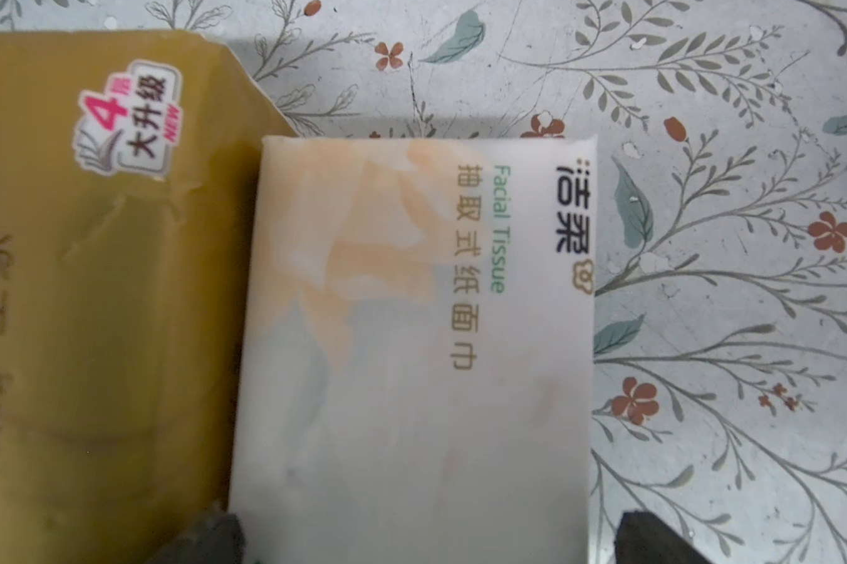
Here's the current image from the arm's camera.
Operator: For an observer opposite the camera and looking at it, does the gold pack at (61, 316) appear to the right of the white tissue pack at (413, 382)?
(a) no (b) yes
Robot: (b)
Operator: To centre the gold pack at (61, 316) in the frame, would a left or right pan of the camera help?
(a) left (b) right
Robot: (a)
